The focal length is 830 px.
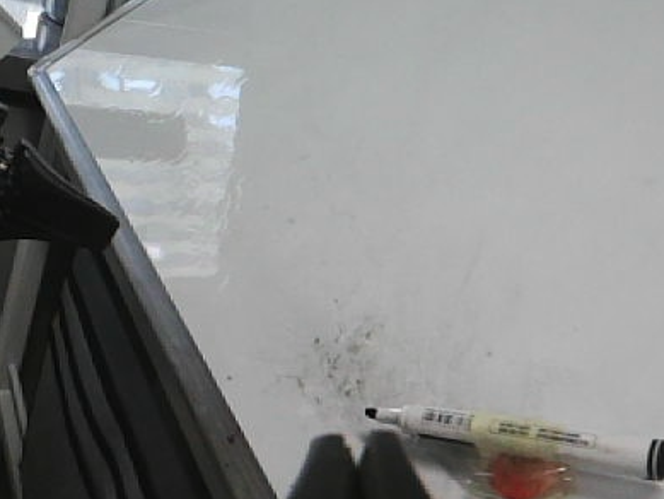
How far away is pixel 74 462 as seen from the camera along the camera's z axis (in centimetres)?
75.6

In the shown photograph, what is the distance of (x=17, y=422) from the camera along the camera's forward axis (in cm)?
103.7

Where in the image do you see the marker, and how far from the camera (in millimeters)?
[530, 438], 333 millimeters

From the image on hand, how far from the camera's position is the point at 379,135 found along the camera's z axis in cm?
55.6

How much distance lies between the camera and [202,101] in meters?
0.706

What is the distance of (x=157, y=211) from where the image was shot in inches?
24.45

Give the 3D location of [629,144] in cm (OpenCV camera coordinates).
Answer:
(15.7, -5.5, 43.9)

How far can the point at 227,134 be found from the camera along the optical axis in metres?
0.652

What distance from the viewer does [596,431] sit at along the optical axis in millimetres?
345

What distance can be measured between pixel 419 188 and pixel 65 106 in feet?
1.509

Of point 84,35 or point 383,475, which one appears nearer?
point 383,475

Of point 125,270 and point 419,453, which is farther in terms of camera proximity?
point 125,270

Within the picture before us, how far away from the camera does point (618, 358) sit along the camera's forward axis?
362 mm

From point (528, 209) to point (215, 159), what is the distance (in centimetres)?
27.4

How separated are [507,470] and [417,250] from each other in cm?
15.6

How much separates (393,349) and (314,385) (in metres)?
0.045

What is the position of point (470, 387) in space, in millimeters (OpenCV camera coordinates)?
(65, 65, 389)

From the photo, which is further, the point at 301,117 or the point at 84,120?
the point at 84,120
